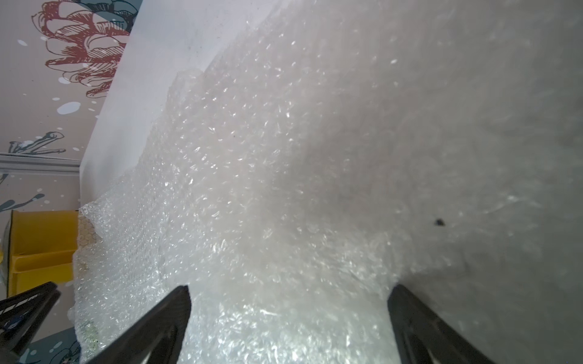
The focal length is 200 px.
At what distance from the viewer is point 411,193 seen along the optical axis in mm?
93

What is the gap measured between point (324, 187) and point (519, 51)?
9.2cm

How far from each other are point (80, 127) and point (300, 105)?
0.748m

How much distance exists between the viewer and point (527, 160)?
0.072 m

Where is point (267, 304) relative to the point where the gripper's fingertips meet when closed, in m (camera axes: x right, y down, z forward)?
(-0.016, 0.031, 0.048)

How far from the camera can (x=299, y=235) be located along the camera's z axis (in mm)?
130

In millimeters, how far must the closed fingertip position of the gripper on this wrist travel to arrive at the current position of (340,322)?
38

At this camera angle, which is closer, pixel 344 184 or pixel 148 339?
pixel 148 339

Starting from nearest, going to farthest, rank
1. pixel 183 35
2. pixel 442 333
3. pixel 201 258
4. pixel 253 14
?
pixel 442 333 → pixel 253 14 → pixel 201 258 → pixel 183 35

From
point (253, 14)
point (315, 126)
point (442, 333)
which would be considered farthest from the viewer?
point (253, 14)

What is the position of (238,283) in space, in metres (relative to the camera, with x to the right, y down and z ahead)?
(-0.041, 0.077, 0.162)

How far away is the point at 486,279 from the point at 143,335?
0.406ft

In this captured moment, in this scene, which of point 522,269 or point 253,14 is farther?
point 253,14

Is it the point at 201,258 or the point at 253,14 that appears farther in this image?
the point at 201,258

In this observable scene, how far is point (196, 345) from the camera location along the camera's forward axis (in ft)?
0.641

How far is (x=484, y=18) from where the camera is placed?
0.080 metres

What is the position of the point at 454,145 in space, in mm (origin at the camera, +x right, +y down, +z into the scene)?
(68, -13, 85)

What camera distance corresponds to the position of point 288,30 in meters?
0.141

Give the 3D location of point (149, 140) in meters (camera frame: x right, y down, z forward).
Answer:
(-0.201, -0.053, 0.292)

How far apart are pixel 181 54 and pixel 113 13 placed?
279 mm

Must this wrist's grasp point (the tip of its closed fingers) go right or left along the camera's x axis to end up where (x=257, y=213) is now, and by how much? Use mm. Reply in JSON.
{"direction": "left", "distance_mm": 25}

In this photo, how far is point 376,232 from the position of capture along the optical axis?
10.2 cm

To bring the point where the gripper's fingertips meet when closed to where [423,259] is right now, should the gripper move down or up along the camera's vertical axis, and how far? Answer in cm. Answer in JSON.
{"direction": "up", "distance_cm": 1.8}

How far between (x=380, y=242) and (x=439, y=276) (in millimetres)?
26

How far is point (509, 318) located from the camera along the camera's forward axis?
7.3cm

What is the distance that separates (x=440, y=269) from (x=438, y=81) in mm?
75

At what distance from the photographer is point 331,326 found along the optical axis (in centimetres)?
11.4
